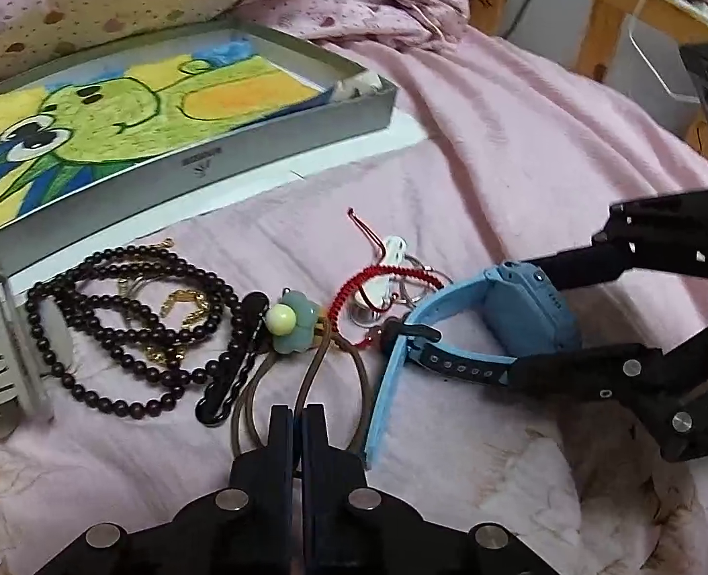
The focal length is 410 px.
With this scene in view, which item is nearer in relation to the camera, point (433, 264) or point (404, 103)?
point (433, 264)

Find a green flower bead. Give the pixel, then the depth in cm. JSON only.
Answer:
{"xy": [292, 321], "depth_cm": 14.8}

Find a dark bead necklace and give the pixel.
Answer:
(127, 323)

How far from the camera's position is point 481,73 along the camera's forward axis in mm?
405

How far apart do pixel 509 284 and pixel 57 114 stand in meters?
0.357

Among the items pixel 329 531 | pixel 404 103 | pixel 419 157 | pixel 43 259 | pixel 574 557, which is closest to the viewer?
pixel 329 531

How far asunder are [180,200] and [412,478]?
0.181m

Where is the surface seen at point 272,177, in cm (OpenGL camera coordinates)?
(-4.7, 6.6, -23.8)

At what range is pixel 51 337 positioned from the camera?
0.131 meters

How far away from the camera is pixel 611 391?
119mm

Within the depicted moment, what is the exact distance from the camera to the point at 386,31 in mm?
418

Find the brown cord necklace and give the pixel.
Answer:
(359, 377)

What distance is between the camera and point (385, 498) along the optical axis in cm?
7.9

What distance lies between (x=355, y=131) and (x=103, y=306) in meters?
0.203

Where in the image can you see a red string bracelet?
(359, 283)

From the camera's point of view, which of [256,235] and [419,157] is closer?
[256,235]

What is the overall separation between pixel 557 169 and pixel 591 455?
227mm

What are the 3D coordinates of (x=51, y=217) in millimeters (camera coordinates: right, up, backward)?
(-139, 36, -153)

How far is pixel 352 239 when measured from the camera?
0.664ft

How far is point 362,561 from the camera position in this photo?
6.4 cm

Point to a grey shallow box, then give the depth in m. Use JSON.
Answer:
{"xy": [222, 166], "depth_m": 0.217}

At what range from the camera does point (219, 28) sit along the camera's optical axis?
37.1 centimetres
